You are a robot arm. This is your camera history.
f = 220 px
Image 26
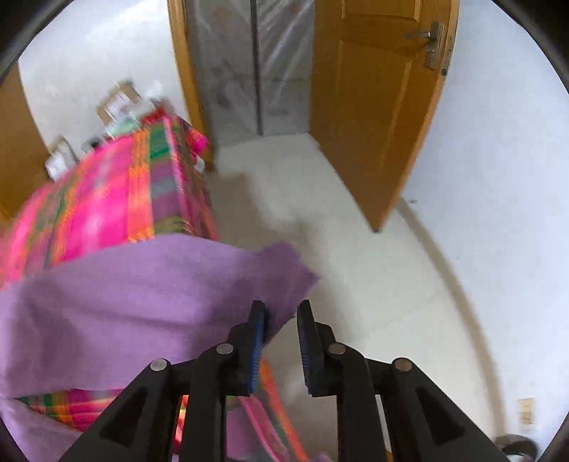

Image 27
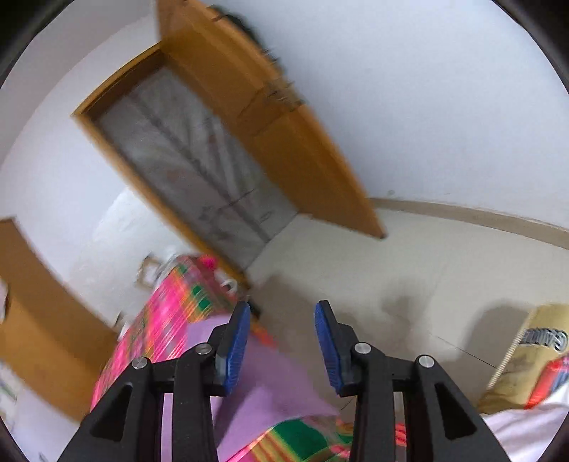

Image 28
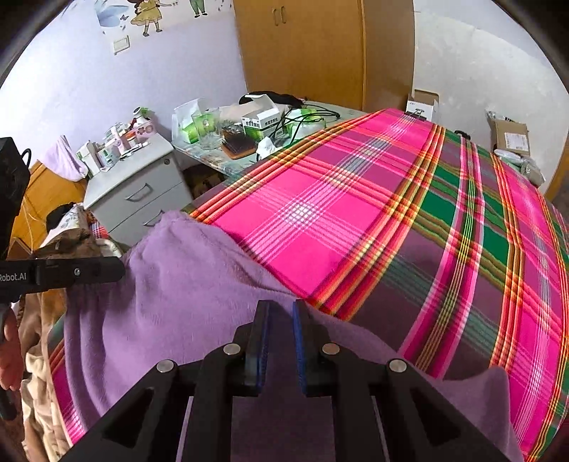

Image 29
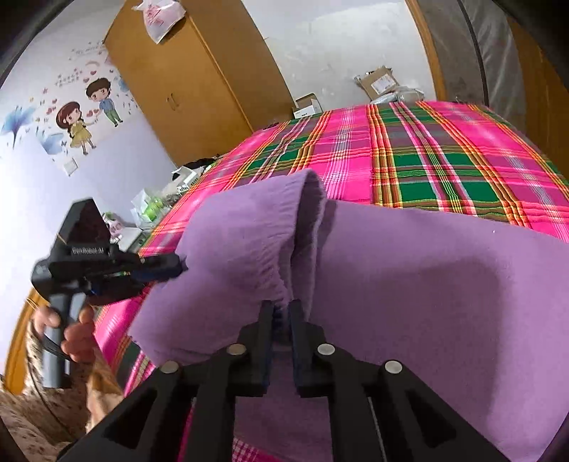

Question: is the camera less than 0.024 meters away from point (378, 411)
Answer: No

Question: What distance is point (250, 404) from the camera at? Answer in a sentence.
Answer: In this image, the depth of point (250, 404) is roughly 0.112 meters.

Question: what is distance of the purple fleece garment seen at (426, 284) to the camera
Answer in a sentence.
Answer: From the viewpoint of this photo, the purple fleece garment seen at (426, 284) is 0.116 meters away.

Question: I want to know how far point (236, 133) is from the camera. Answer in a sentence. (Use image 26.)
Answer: In camera coordinates, point (236, 133) has a depth of 1.408 meters.

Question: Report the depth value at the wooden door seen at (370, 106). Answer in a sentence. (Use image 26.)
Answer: Along the camera's viewing axis, the wooden door seen at (370, 106) is 0.751 meters out.

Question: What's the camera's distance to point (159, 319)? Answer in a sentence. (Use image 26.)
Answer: Looking through the camera, point (159, 319) is about 0.131 meters away.

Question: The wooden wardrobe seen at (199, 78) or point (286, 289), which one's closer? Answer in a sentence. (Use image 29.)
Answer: Between the wooden wardrobe seen at (199, 78) and point (286, 289), the nearer to the camera turns out to be point (286, 289).

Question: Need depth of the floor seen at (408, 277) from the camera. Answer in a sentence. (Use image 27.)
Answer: The floor seen at (408, 277) lies at roughly 0.865 meters from the camera.

